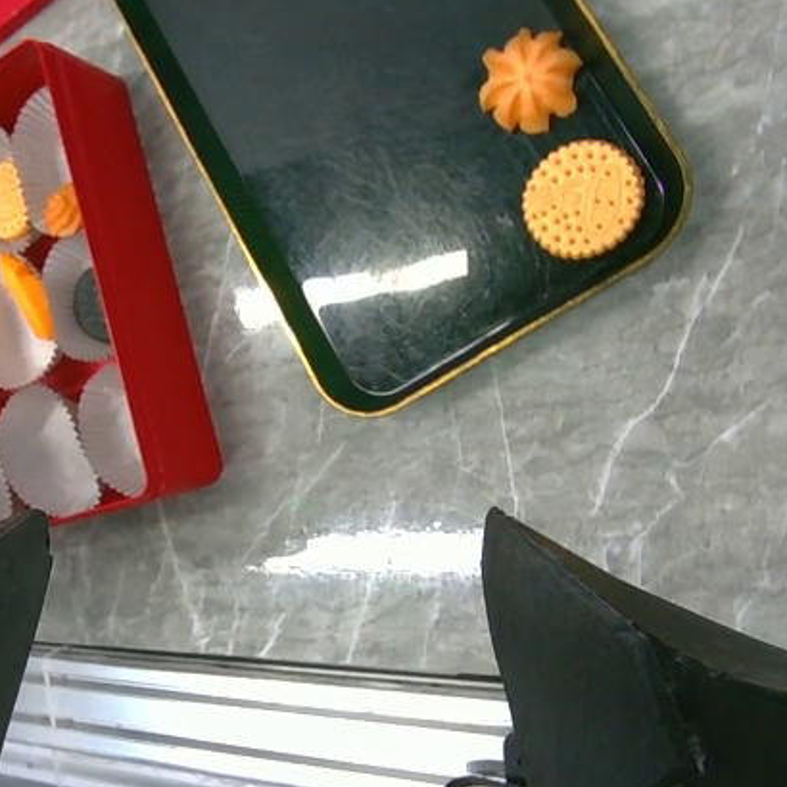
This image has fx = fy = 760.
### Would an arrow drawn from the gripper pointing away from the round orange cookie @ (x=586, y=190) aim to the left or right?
left

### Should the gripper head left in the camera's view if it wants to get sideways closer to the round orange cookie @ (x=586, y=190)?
no

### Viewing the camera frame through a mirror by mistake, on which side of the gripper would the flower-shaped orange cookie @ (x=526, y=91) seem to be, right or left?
left

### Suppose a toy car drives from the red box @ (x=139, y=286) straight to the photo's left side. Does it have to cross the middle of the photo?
no

